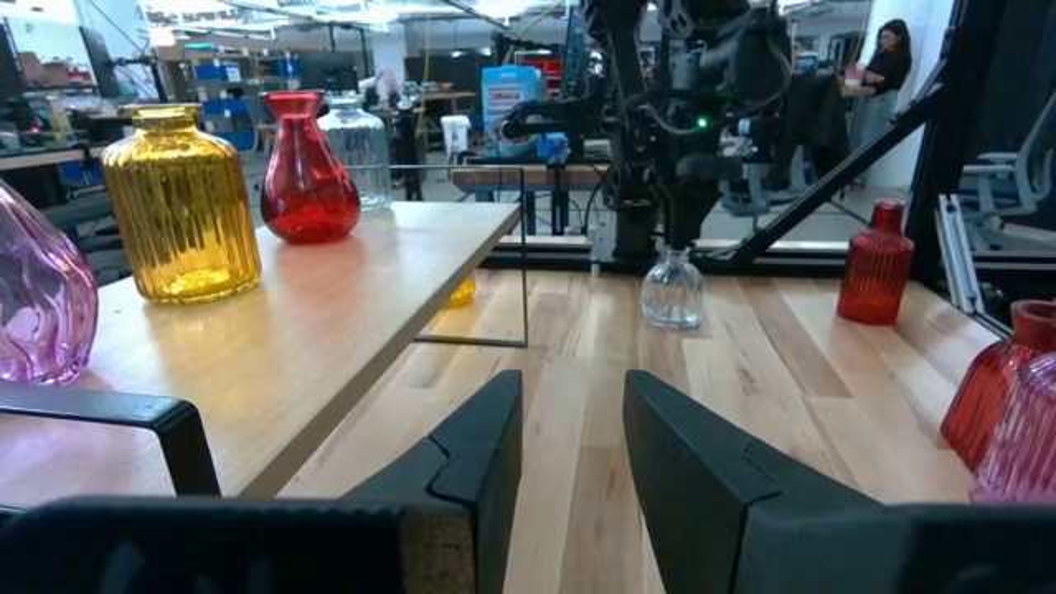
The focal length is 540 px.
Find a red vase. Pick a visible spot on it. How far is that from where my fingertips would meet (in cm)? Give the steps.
Where the fingertips would meet: pixel (581, 394), depth: about 11.0 cm
Red vase: pixel (309, 197), depth: about 36.4 cm
Forward = object depth - fingertip depth = 36.4 - 11.0 = 25.4 cm
Right of the fingertips: about -16.2 cm
Down from the fingertips: about -9.0 cm
Total distance = sqrt(forward^2 + right^2 + down^2) = sqrt(25.4^2 + (-16.2)^2 + (-9.0)^2) = 31.4 cm
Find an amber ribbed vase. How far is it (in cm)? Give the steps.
Pixel: (170, 167)
Edges: (156, 105), (205, 301)
Span in the image = sqrt((205 - 156)^2 + (301 - 105)^2) = 202 px
Actual span: about 9.5 cm
Depth = focal length * actual span / span in the image = 540 * 9.5 / 202 = 25.4 cm
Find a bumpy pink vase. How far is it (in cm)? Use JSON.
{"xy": [50, 297], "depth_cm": 18.6}
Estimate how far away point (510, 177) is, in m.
1.936
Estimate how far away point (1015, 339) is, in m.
0.323
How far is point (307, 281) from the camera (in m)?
0.304
